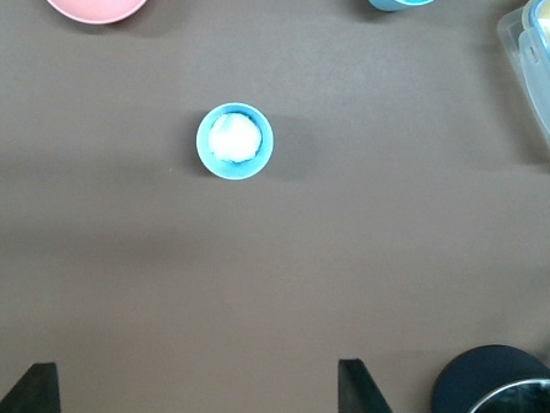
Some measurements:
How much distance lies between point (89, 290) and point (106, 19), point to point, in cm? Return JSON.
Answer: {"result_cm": 32.0}
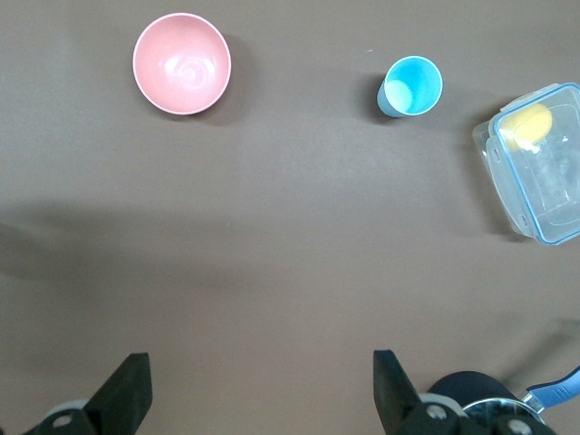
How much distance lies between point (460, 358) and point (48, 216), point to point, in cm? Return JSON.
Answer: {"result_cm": 70.0}
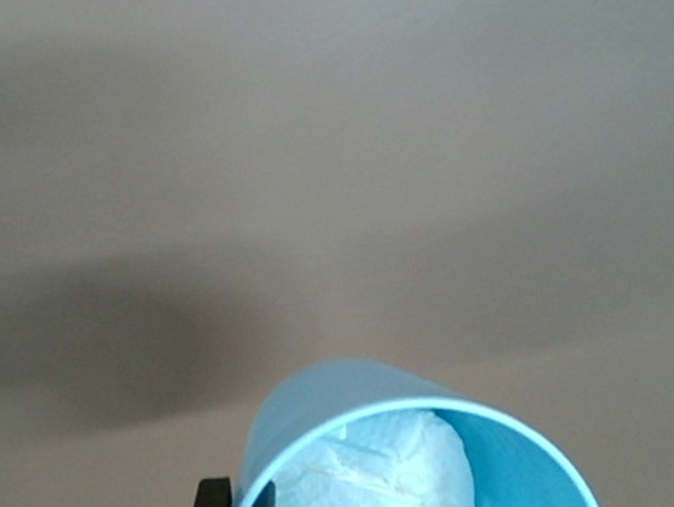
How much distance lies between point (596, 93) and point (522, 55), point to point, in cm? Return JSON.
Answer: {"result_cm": 3.9}
